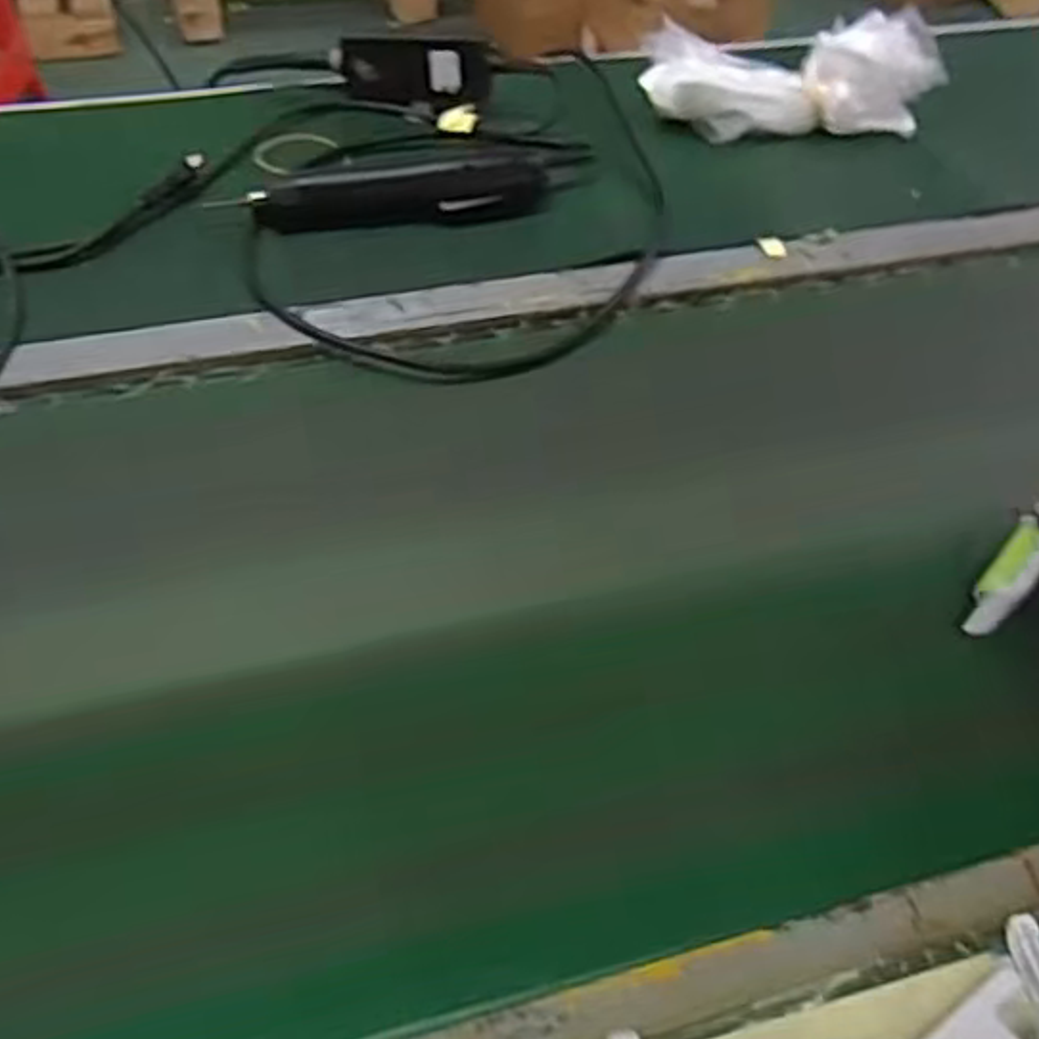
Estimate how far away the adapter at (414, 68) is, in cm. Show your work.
Opposite edges: (336, 68), (493, 73)
Physical size parallel to the image plane ≈ 12.3 cm
Apparent size = √((493 − 336)² + (73 − 68)²) = 157 px
Focal length ≈ 1110 px
Depth = focal length × physical size ÷ apparent size = 1110 × 12.3 ÷ 157 = 87.0 cm
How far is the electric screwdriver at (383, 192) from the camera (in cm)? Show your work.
Opposite edges: (251, 217), (552, 176)
Physical size parallel to the image plane ≈ 21.0 cm
Apparent size = √((552 − 251)² + (217 − 176)²) = 304 px
Depth = focal length × physical size ÷ apparent size = 1110 × 21.0 ÷ 304 = 76.7 cm
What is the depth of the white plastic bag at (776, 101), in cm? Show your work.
Opposite edges: (638, 85), (945, 69)
Physical size parallel to the image plane ≈ 24.2 cm
Apparent size = √((945 − 638)² + (85 − 69)²) = 307 px
Depth = focal length × physical size ÷ apparent size = 1110 × 24.2 ÷ 307 = 87.5 cm
